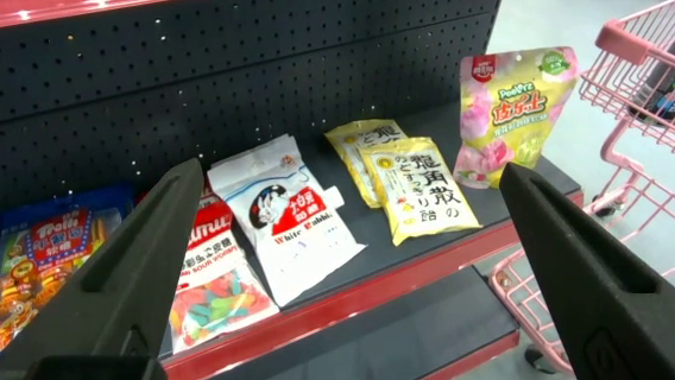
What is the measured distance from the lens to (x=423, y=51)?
68.0cm

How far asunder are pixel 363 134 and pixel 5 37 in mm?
495

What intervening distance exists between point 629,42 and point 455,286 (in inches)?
24.68

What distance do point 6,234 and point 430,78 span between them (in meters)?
0.72

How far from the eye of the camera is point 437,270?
56.1cm

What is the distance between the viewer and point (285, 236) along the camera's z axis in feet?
1.67

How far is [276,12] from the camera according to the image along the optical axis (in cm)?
52.9

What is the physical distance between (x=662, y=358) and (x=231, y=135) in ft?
2.00

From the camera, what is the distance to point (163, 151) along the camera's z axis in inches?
23.08

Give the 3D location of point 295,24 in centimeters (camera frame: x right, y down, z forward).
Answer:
(-6.1, -23.5, 55.0)

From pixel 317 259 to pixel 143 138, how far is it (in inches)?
12.29

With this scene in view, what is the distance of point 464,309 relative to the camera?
0.93 metres

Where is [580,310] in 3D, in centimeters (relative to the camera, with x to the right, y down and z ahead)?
(5.5, 2.7, 8.9)

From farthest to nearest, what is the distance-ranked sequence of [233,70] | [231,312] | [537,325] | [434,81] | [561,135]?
[561,135] > [537,325] > [434,81] > [233,70] > [231,312]

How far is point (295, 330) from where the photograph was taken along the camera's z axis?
19.30 inches

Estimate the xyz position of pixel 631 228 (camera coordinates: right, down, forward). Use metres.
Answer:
(0.884, 0.117, 1.192)

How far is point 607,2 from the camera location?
268.7 centimetres

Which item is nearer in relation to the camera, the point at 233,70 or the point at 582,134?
the point at 233,70

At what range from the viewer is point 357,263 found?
0.53 metres

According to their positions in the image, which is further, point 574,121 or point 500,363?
point 574,121

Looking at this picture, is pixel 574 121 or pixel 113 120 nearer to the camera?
pixel 113 120

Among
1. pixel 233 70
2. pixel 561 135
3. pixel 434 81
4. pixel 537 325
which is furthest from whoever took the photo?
pixel 561 135

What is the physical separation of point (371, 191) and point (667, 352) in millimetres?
531
